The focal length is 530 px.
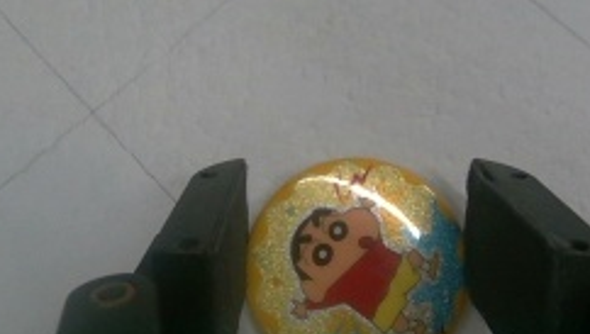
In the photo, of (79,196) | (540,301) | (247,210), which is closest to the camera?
(540,301)

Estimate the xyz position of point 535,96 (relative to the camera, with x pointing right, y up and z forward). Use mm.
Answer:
(55, 16, 119)

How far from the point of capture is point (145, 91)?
0.398 ft

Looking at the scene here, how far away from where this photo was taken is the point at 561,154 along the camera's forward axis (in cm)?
11.5

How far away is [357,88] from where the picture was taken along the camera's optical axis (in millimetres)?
120

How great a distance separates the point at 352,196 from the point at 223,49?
5.5 centimetres

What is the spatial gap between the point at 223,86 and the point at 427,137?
47mm

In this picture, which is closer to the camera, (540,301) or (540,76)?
(540,301)

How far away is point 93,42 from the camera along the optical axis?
0.125m

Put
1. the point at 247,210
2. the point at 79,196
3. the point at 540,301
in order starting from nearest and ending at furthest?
the point at 540,301 < the point at 247,210 < the point at 79,196

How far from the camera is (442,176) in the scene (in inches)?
4.48

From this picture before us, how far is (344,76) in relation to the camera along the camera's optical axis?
0.121 meters

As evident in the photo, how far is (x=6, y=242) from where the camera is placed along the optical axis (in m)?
0.113

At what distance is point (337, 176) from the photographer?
89 millimetres

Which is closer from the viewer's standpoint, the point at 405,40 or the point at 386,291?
the point at 386,291

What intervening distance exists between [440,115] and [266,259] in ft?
0.180

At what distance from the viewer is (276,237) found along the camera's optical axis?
0.286ft

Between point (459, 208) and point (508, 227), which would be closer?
point (508, 227)

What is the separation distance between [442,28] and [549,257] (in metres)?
0.071

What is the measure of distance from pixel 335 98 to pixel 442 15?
33 mm

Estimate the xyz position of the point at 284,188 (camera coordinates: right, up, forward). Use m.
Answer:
(-0.002, -0.004, 0.091)

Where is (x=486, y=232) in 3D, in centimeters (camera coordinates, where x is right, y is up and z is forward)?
(3.1, -1.0, 8.3)

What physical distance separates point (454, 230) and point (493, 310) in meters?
0.014
